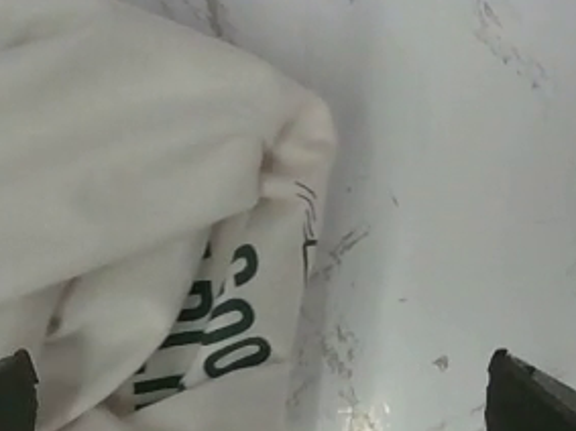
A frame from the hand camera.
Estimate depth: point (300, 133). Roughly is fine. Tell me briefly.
Roughly 27 centimeters.
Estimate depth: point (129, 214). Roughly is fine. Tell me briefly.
Roughly 24 centimeters.
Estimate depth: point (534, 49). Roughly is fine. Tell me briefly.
Roughly 30 centimeters.
